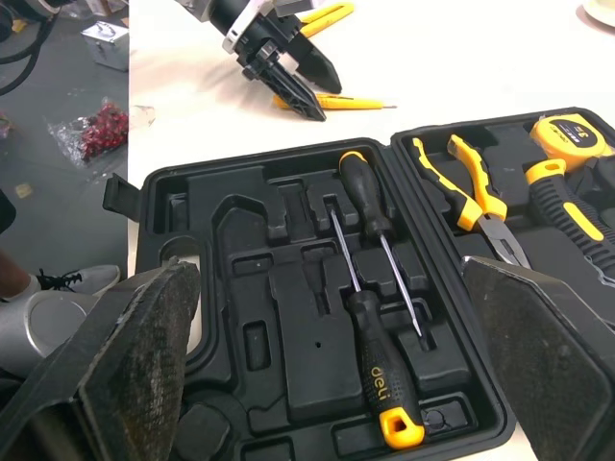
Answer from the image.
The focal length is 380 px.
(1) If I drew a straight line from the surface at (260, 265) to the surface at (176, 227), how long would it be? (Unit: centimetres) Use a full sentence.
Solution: The surface at (260, 265) and the surface at (176, 227) sit about 7.2 centimetres from each other.
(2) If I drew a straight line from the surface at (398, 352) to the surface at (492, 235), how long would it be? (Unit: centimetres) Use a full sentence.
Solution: The surface at (398, 352) and the surface at (492, 235) sit about 10.2 centimetres from each other.
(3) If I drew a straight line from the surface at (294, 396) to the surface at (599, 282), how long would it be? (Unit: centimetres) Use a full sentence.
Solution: The surface at (294, 396) and the surface at (599, 282) sit about 19.1 centimetres from each other.
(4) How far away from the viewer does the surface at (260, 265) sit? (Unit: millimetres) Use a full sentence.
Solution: The z-distance from the camera to the surface at (260, 265) is 257 millimetres.
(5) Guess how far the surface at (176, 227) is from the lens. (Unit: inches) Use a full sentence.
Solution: Looking through the camera, the surface at (176, 227) is about 10.9 inches away.
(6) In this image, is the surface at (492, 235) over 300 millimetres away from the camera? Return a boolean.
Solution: false
